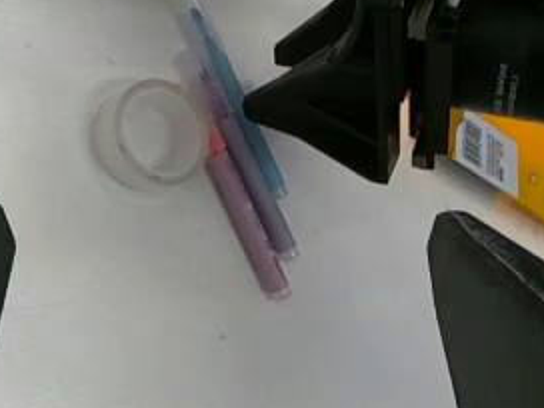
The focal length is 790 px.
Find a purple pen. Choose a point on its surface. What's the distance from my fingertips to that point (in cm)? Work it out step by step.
Where the fingertips would meet: at (216, 224), depth ≈ 14.9 cm
Purple pen: at (245, 219), depth ≈ 38.6 cm
Forward = object depth - fingertip depth = 38.6 - 14.9 = 23.7 cm
Right of the fingertips ≈ 0.5 cm
Down from the fingertips ≈ 2.4 cm
Straight-line distance = √(forward² + right² + down²) = √(23.7² + 0.5² + 2.4²) = 23.8 cm
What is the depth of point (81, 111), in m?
0.348
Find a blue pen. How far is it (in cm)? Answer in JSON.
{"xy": [195, 27], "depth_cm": 39.9}
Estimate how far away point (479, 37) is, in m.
0.297
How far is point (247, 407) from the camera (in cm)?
37.3
